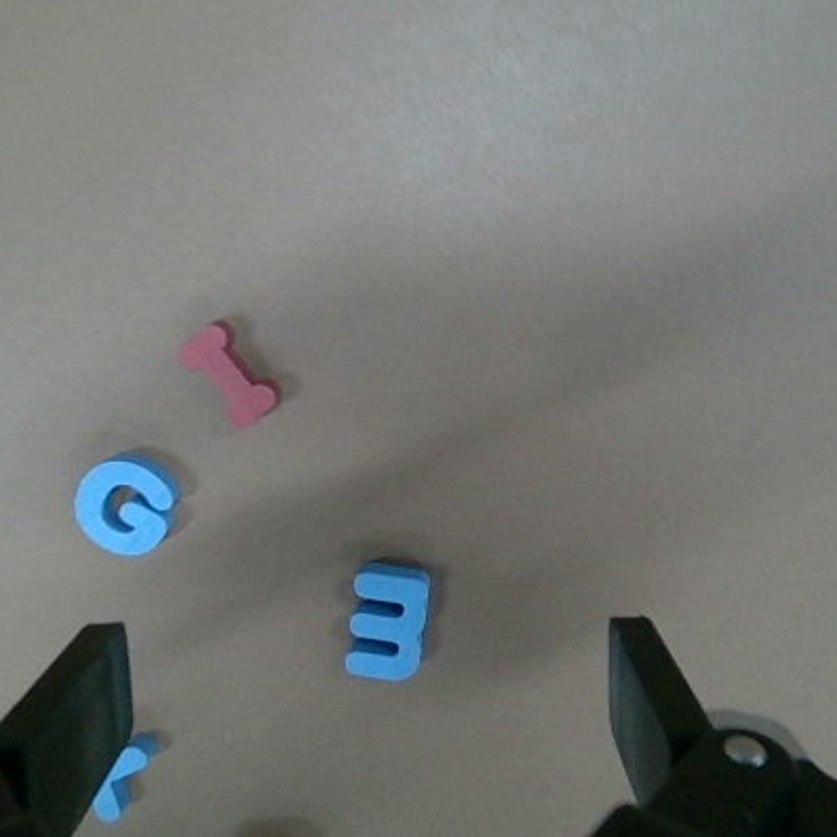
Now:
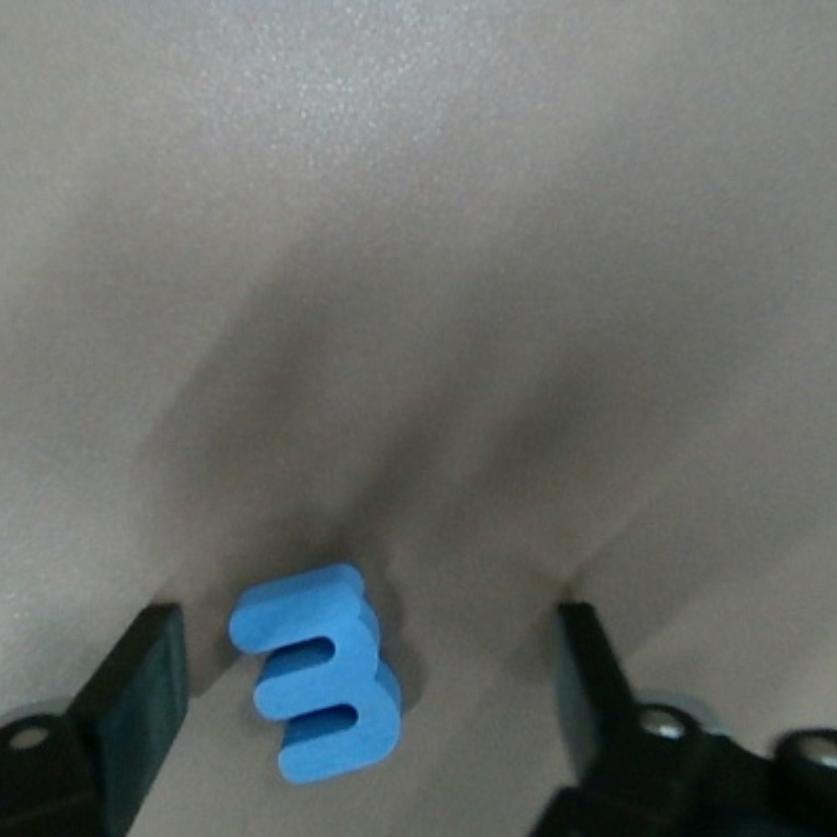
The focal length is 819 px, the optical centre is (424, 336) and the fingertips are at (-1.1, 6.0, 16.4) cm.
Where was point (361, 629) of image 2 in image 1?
[422, 608]
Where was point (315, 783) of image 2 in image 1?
[355, 676]
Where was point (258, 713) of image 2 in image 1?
[347, 628]
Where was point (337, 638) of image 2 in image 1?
[407, 607]
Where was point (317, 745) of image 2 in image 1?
[370, 658]
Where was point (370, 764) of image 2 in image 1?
[394, 679]
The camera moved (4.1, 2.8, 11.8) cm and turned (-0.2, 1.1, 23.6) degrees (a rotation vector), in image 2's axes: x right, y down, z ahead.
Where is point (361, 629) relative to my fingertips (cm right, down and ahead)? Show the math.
In image 1: (422, 608)
Lens distortion: small
Without the rotation = (422, 608) rotated by (0.2, -1.1, -23.6) degrees = (515, 586)
Parallax in x = 515 - 361 = 154 px
Pixels from centre = 515 - 424 = 91 px
Depth = (focal length · move right - pixels from centre · move ahead) / parallax = (819 · 4.1 - 91 · 11.8) / 154 = (3357.9 - 1073.8) / 154 = 2284.1 / 154 = 14.8 cm
Right of the camera = (x - centre x) · depth / focal length = (361 - 424) · 14.8 / 819 = -1.1 cm
Down from the camera = (y - centre y) · depth / focal length = (629 - 336) · 14.8 / 819 = 5.3 cm
Offset = (right, down, depth) - fingertips = (-1.1, 5.3, 14.8) - (-1.1, 6.0, 16.4) = (0.0, -0.7, -1.6) cm
Would the fingertips close on that exact spot? yes
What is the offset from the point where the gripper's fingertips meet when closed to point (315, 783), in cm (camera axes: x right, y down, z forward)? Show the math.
In image 1: (355, 676)
Lens distortion: small
Without the rotation = (355, 676) rotated by (0.2, -1.1, -23.6) degrees = (481, 675)
Parallax in x = 481 - 315 = 166 px
Pixels from centre = 481 - 424 = 57 px
Depth = (focal length · move right - pixels from centre · move ahead) / parallax = (819 · 4.1 - 57 · 11.8) / 166 = (3357.9 - 672.6) / 166 = 2685.3 / 166 = 16.2 cm
Right of the camera = (x - centre x) · depth / focal length = (315 - 424) · 16.2 / 819 = -2.2 cm
Down from the camera = (y - centre y) · depth / focal length = (783 - 336) · 16.2 / 819 = 8.8 cm
Offset = (right, down, depth) - fingertips = (-2.2, 8.8, 16.2) - (-1.1, 6.0, 16.4) = (-1.1, 2.8, -0.2) cm
Would the fingertips close on that exact spot? no
